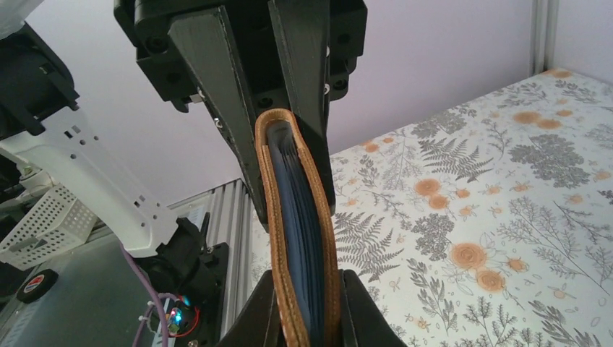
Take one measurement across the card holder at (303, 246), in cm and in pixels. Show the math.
True size ≈ 1.7 cm
Opposite edges: (269, 232), (331, 224)
Size in the image = √((331 - 269)² + (232 - 224)²) = 63 px
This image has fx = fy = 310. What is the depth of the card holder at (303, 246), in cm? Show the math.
Distance from the camera = focal length · true size / size in the image = 310 · 1.7 / 63 = 8.4 cm
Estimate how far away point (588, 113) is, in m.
0.516
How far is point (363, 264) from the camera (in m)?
0.453
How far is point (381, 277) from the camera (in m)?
0.427
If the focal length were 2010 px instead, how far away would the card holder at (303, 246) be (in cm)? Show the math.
Distance from the camera = focal length · true size / size in the image = 2010 · 1.7 / 63 = 54.2 cm
